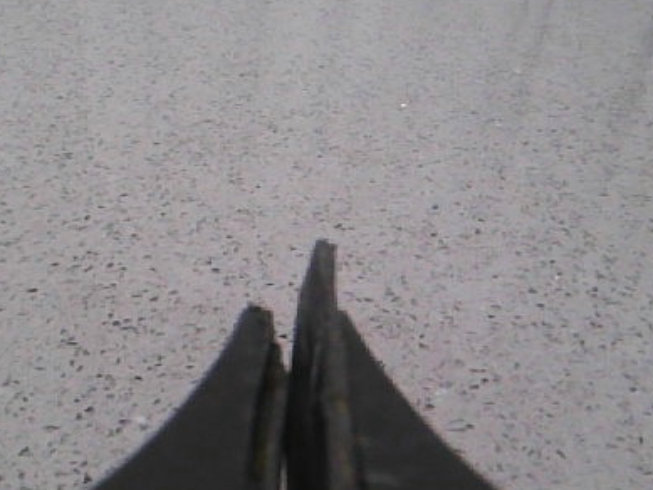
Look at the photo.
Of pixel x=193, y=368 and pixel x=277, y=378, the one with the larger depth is pixel x=193, y=368.
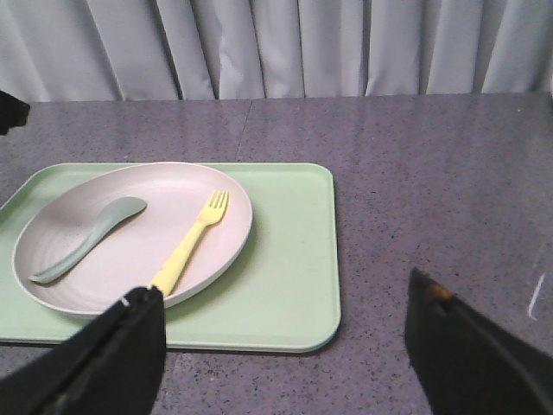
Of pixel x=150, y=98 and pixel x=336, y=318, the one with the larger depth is pixel x=150, y=98.
